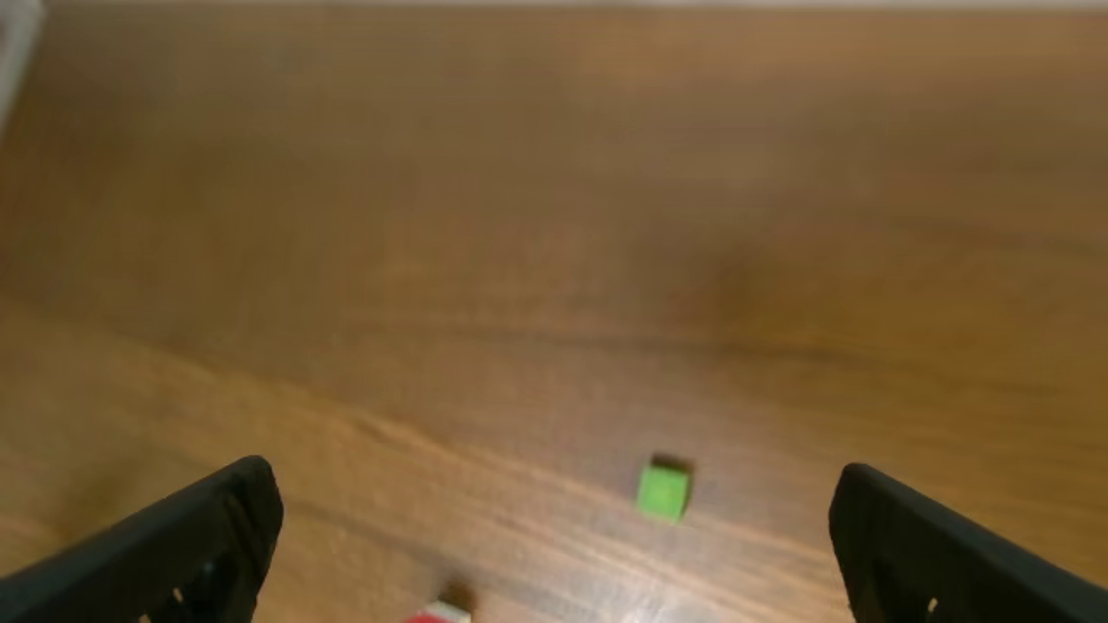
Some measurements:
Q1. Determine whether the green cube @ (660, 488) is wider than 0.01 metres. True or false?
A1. True.

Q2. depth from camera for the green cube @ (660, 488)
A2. 33.3 centimetres.

